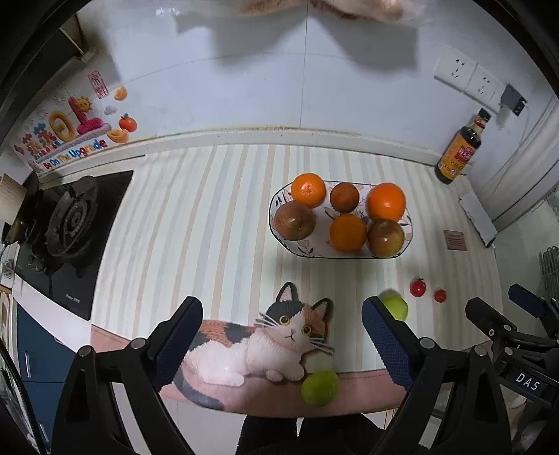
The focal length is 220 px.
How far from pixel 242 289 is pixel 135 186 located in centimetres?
38.2

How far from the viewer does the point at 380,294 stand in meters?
0.337

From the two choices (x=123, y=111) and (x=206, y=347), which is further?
(x=123, y=111)

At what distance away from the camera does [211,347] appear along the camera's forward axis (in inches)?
11.90

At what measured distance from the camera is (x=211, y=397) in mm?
265

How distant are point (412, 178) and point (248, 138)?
1.355ft

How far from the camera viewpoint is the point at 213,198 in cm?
41.8

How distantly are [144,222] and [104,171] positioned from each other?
31.0cm

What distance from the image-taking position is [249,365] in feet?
0.957

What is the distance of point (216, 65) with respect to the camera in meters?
0.295

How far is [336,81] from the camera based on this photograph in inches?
12.72

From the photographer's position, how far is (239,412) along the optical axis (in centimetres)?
25.6

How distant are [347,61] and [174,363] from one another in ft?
1.500

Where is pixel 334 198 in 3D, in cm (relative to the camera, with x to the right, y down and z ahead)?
(9.3, -6.9, 36.5)

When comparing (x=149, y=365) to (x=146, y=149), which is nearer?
(x=149, y=365)

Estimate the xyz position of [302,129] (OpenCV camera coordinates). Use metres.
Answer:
(0.049, -0.247, 0.446)

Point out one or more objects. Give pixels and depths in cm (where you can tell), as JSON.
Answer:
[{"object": "black gas stove", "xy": [66, 224]}, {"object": "printed cat", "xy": [280, 336], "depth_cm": 31.2}]

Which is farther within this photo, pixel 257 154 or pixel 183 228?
pixel 257 154
